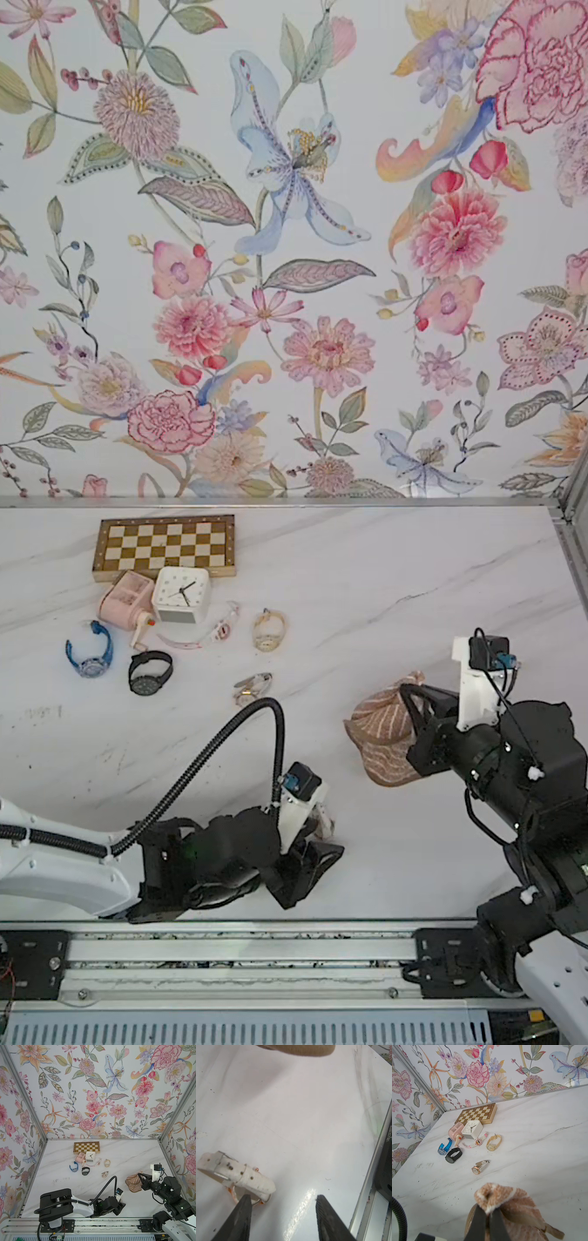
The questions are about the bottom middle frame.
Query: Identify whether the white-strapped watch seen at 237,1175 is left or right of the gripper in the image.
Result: Left.
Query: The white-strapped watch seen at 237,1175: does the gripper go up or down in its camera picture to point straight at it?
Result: Up.
